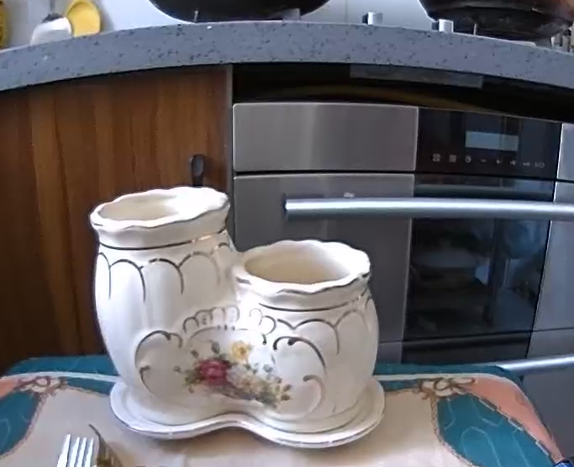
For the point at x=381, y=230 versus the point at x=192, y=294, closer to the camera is the point at x=192, y=294.
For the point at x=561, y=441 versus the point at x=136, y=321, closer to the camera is the point at x=136, y=321.
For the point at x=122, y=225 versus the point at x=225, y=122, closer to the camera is the point at x=122, y=225.
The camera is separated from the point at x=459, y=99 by 64 cm.
